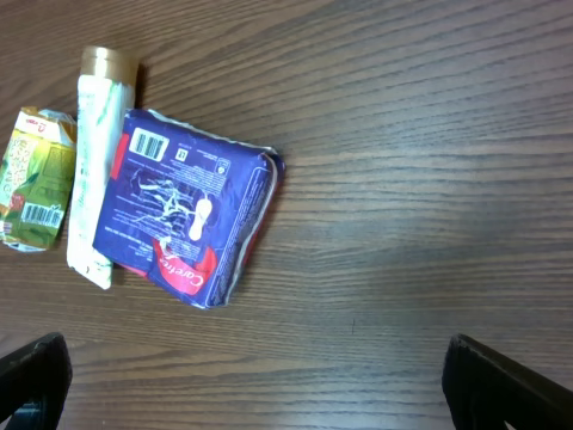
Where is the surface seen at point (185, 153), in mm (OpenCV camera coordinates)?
(-76, -46, 284)

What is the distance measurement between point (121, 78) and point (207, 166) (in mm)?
132

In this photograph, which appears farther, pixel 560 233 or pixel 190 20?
pixel 190 20

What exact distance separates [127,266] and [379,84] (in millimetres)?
242

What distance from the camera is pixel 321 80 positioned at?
1.007ft

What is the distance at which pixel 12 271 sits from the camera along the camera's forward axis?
41.3cm

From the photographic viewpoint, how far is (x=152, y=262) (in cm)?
29.4

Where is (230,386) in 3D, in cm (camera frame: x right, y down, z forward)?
(-4.9, 15.0, 33.5)

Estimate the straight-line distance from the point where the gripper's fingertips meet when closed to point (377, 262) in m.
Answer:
0.216

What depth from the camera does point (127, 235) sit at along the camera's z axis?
299 mm

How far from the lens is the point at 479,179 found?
0.908 feet

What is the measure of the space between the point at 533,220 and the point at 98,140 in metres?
0.338

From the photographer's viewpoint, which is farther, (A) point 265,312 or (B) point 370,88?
(A) point 265,312

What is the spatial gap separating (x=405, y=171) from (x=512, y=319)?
12.3 centimetres

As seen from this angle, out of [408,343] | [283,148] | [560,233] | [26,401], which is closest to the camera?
[26,401]

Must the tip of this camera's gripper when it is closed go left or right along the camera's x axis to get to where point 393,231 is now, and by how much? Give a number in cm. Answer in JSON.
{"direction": "right", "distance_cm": 8.6}

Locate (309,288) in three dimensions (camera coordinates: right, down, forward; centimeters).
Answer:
(1.8, 5.9, 31.3)

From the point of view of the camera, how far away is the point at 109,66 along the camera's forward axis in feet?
1.060

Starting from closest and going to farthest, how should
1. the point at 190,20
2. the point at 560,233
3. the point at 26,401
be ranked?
1. the point at 26,401
2. the point at 560,233
3. the point at 190,20

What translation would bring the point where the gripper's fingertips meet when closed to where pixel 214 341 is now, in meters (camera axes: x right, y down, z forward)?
(-0.056, 0.077, 0.245)

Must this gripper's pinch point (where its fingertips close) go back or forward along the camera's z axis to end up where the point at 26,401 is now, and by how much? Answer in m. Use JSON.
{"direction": "back", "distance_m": 0.020}

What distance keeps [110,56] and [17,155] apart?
0.436ft

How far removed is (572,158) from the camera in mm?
261

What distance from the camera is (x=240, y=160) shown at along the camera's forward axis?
275mm

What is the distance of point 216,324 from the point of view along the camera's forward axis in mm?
338

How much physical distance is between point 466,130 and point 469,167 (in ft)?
0.085
